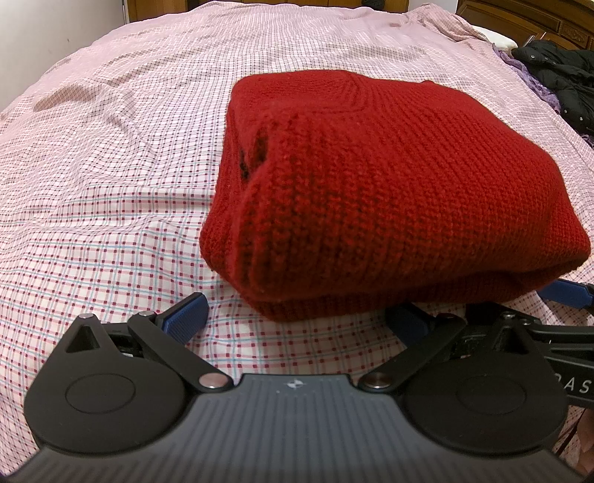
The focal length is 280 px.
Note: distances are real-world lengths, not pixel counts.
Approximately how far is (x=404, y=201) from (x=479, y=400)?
5.3 cm

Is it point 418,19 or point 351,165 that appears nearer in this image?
point 351,165

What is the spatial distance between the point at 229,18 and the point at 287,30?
386mm

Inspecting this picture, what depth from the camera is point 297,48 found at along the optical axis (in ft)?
1.33

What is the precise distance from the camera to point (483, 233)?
0.07 m

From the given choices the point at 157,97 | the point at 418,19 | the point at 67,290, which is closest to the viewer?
the point at 67,290

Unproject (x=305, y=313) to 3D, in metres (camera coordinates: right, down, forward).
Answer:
(0.003, 0.031, 0.106)

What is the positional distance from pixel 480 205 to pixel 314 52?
1.462 ft

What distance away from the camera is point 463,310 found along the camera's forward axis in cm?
12.1

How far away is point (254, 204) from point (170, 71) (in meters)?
0.44

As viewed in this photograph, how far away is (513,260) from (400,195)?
0.180 ft

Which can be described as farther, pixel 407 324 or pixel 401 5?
pixel 401 5

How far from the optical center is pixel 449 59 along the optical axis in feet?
1.65

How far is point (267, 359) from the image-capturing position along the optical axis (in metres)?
0.12

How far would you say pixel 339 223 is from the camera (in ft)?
0.22

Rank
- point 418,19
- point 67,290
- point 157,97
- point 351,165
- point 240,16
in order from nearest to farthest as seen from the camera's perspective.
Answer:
point 351,165 → point 67,290 → point 157,97 → point 240,16 → point 418,19

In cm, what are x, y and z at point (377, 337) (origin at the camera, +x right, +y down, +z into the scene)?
(3.9, 5.0, 12.6)

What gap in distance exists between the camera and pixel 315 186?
0.06 metres

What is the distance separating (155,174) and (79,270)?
0.10m

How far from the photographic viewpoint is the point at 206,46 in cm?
41.6

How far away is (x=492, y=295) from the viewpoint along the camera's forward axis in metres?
0.10

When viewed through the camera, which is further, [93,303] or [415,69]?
[415,69]

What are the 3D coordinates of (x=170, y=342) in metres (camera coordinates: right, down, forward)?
(-0.039, 0.033, 0.074)
